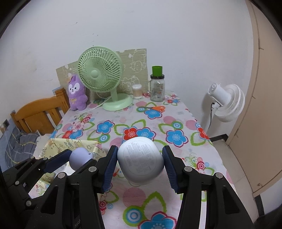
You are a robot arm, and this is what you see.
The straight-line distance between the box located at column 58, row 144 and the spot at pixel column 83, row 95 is 373 millimeters.
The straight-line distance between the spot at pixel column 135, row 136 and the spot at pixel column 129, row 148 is 280 millimeters.
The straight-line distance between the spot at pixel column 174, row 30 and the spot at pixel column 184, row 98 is 483 millimeters.
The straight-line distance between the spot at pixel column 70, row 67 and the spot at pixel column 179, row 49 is 679 millimeters.
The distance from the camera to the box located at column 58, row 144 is 271 millimeters.
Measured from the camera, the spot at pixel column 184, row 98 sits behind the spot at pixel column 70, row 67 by 218 millimeters.
